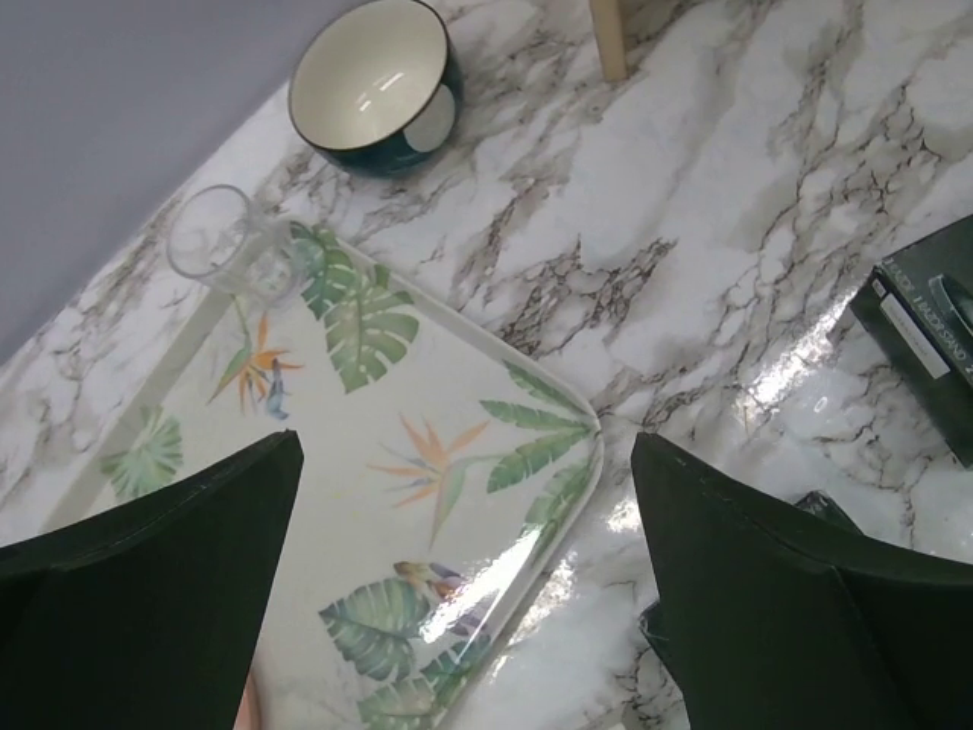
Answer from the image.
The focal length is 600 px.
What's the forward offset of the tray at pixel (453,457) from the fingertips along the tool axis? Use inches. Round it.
4 inches.
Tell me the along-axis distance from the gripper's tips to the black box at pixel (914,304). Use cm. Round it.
10 centimeters.
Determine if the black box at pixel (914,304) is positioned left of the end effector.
No.
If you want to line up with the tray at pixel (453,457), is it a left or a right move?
Left.
